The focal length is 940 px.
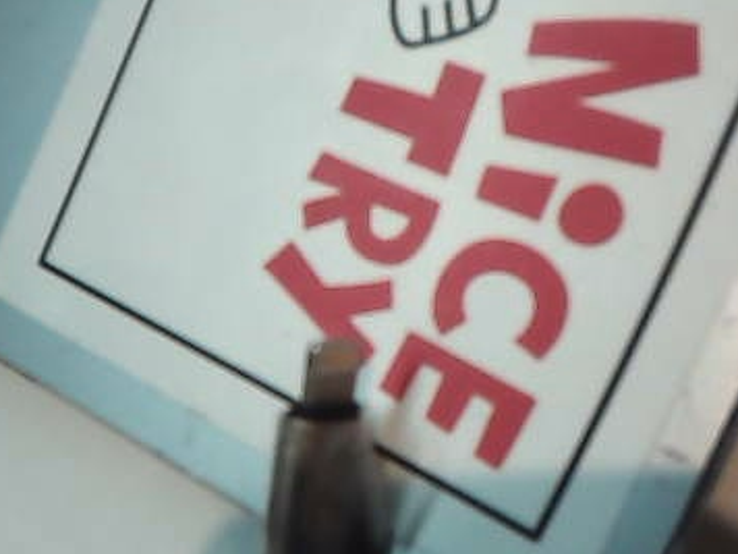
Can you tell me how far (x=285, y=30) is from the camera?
0.119 m

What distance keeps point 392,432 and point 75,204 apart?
0.056 meters

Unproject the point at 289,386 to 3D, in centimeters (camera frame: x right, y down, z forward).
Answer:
(-0.9, 1.3, 10.9)

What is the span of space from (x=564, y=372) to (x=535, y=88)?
0.031 metres

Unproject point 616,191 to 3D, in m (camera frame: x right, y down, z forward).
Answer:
(0.025, -0.009, 0.099)

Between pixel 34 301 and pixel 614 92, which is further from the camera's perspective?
pixel 34 301

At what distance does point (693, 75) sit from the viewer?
3.85 inches

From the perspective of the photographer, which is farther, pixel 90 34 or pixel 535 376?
pixel 90 34

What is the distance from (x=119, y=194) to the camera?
12.4 cm

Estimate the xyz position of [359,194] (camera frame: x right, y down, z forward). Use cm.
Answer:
(-0.1, -1.0, 11.0)

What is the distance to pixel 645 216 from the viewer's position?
0.097 metres

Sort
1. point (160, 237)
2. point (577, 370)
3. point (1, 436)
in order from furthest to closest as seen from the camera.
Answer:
point (1, 436) > point (160, 237) > point (577, 370)

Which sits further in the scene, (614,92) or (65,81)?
(65,81)

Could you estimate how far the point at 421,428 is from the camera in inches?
4.00

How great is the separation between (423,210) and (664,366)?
31 mm

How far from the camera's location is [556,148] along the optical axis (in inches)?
4.01

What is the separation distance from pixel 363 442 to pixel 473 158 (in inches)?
1.32

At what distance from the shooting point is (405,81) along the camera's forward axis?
111 mm

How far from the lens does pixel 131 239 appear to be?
0.122 metres

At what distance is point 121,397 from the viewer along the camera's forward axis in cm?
11.8

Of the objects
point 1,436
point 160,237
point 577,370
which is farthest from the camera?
point 1,436

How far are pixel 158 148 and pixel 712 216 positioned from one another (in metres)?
0.069
